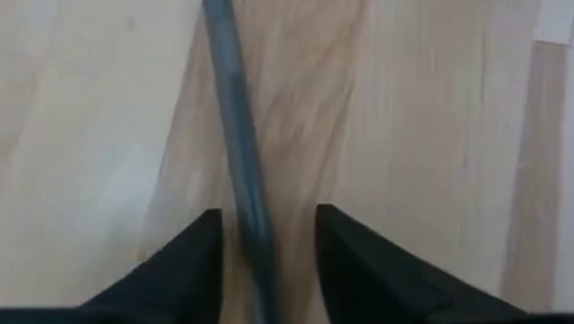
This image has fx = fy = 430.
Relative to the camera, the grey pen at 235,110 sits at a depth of 11 centimeters.
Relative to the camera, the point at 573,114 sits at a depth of 11 centimeters.
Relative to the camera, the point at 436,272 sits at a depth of 7 centimeters.
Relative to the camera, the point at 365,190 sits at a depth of 11 centimeters.
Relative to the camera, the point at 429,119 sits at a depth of 11 centimeters.
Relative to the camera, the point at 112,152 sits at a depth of 11 centimeters.
